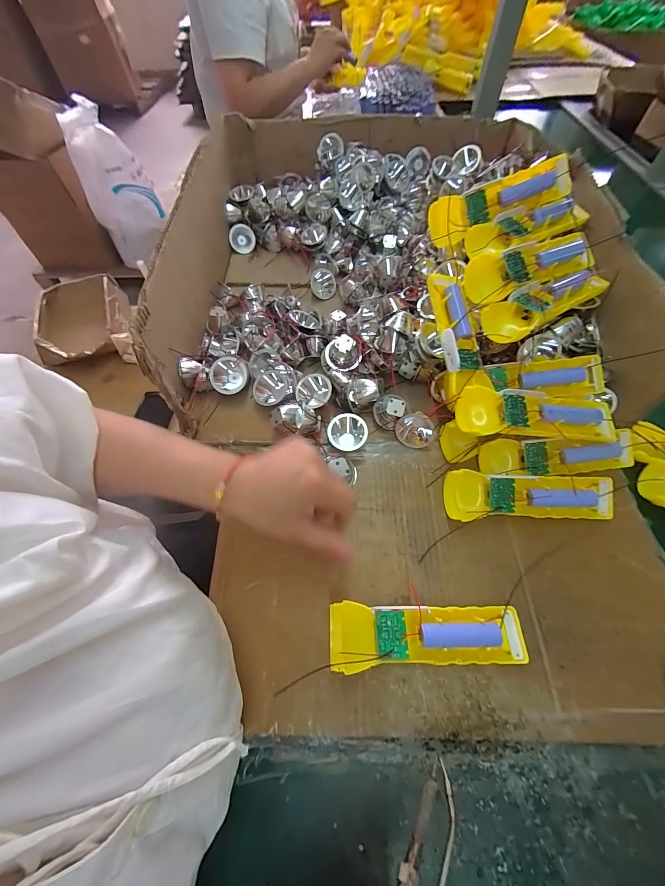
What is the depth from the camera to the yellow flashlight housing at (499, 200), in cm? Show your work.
Edge pixels: (428, 230), (569, 167)
Actual span across the view ≈ 18.1 cm
Span in the image = √((569 - 428)² + (230 - 167)²) = 154 px
Focal length ≈ 320 px
Depth = focal length · actual span / span in the image = 320 · 18.1 / 154 = 37.6 cm
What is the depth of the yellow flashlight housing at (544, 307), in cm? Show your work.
Edge pixels: (482, 332), (599, 275)
Actual span across the view ≈ 14.3 cm
Span in the image = √((599 - 482)² + (332 - 275)²) = 130 px
Depth = focal length · actual span / span in the image = 320 · 14.3 / 130 = 35.2 cm
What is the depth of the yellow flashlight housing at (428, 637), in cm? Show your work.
Edge pixels: (328, 639), (521, 627)
Actual span across the view ≈ 16.4 cm
Span in the image = √((521 - 328)² + (639 - 627)²) = 193 px
Depth = focal length · actual span / span in the image = 320 · 16.4 / 193 = 27.2 cm
